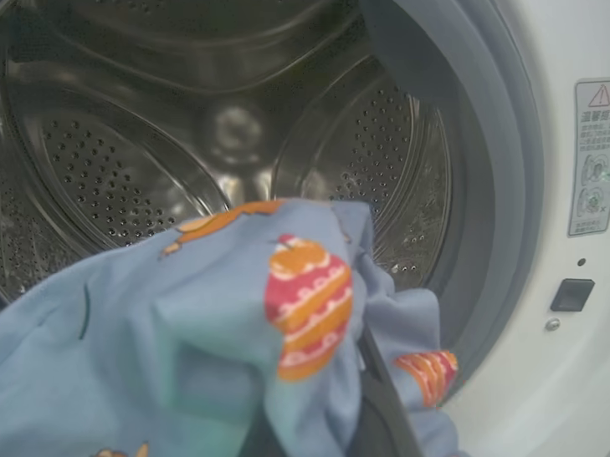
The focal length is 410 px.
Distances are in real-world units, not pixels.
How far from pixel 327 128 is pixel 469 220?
305mm

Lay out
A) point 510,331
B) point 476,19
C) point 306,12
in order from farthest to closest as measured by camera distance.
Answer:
point 306,12, point 510,331, point 476,19

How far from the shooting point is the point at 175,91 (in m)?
0.456

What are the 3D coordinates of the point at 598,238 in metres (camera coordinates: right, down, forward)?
(0.156, 0.005, 0.205)

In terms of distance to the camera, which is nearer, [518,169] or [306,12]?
[518,169]

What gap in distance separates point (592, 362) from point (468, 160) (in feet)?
0.524

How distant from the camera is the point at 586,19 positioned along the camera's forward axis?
0.491 ft

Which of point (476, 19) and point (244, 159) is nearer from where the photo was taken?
point (476, 19)

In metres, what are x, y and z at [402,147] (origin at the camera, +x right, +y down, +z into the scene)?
(0.118, -0.097, 0.492)

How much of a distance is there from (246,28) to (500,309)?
0.367 m

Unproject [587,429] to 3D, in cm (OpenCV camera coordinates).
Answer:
(19.8, 14.2, 26.4)

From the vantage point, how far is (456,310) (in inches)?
9.20

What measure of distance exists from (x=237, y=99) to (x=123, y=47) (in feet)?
0.390

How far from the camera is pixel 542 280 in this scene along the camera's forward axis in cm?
21.4

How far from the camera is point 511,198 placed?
0.183m

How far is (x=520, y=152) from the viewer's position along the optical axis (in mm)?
171

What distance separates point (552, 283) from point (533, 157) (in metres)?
0.083

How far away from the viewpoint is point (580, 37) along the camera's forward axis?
0.153 metres

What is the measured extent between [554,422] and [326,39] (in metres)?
0.407

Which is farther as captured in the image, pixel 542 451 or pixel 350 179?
pixel 350 179

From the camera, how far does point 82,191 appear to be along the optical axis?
18.35 inches

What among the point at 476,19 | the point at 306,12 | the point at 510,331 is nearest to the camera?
the point at 476,19

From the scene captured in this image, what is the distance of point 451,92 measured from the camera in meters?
0.166
